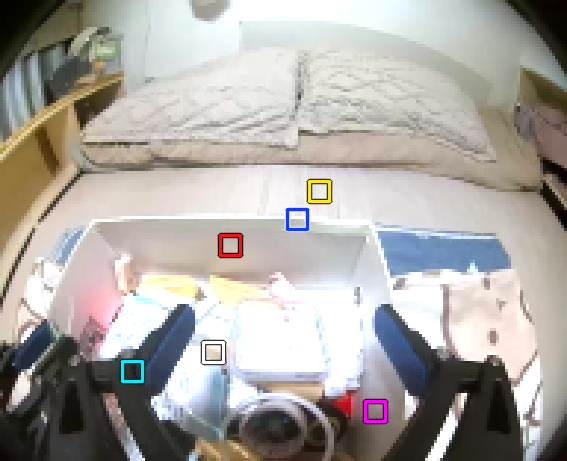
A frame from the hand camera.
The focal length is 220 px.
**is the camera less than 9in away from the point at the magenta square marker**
Yes.

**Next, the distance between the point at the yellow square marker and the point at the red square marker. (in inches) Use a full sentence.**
The point at the red square marker lies at a distance from the point at the yellow square marker of about 10.6in.

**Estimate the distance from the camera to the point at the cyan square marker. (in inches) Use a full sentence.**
The image puts the point at the cyan square marker at a depth of 2.1in.

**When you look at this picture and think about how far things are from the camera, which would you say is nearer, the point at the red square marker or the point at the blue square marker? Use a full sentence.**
Between the point at the red square marker and the point at the blue square marker, the one closer to the camera is the point at the blue square marker.

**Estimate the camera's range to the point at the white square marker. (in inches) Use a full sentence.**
In this image, the depth of the point at the white square marker is roughly 5.8in.

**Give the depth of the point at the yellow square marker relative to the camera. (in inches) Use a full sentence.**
The z-distance from the camera to the point at the yellow square marker is 16.5in.

